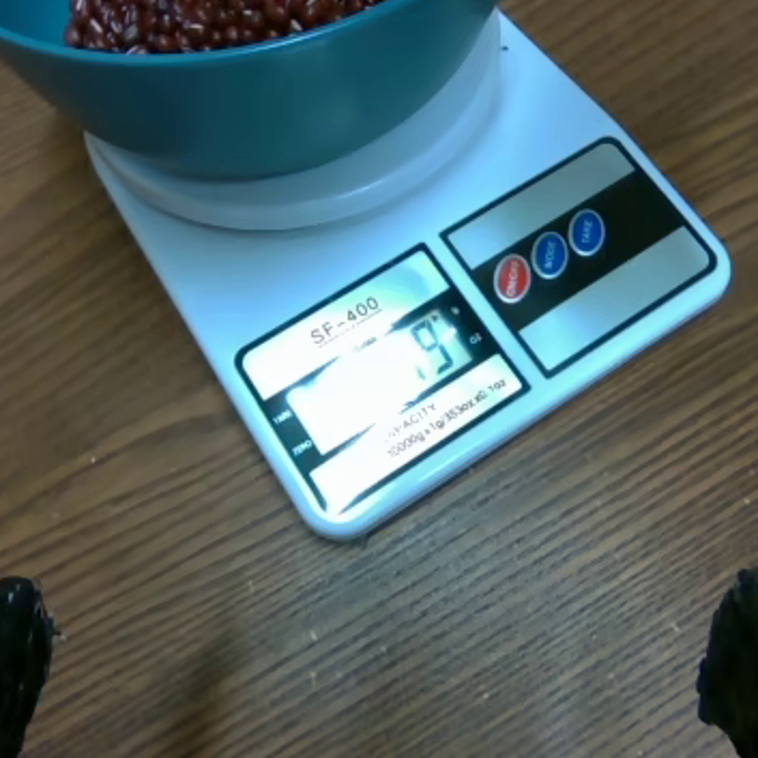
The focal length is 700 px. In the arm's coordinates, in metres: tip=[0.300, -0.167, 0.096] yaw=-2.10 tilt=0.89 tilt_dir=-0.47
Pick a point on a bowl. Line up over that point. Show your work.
Bowl: pixel (260, 110)
Spot straight below the gripper: (410, 658)
Gap right in the image ≈ -0.031 m
Gap up in the image ≈ 0.112 m
Image right, in the arm's axes = (cos(yaw), sin(yaw)) = (cos(-2.10), sin(-2.10)) = (-0.505, -0.863)
Image up, in the arm's axes = (-sin(yaw), cos(yaw)) = (0.863, -0.505)
Move = gap right · image right + gap up · image up = -0.031 · (-0.505, -0.863) + 0.112 · (0.863, -0.505) = (0.112, -0.030) m
Goal = tip + move = (0.300, -0.167) + (0.112, -0.030) = (0.412, -0.197) m
Distance to move = √(0.112² + (-0.030)²) = 0.116 m
Lined up before moving (within 0.02 m)? 0.116 ≥ 0.02, so no
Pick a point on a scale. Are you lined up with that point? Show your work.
Scale: pixel (421, 284)
Spot straight below the gripper: (410, 658)
Gap right in the image ≈ 0.005 m
Gap up in the image ≈ 0.104 m
Image right, in the arm's axes = (cos(yaw), sin(yaw)) = (cos(-2.10), sin(-2.10)) = (-0.505, -0.863)
Image up, in the arm's axes = (-sin(yaw), cos(yaw)) = (0.863, -0.505)
Move = gap right · image right + gap up · image up = 0.005 · (-0.505, -0.863) + 0.104 · (0.863, -0.505) = (0.087, -0.057) m
Goal = tip + move = (0.300, -0.167) + (0.087, -0.057) = (0.387, -0.224) m
Distance to move = √(0.087² + (-0.057)²) = 0.104 m
Lined up (within 0.02 m)? 0.104 ≥ 0.02, so no
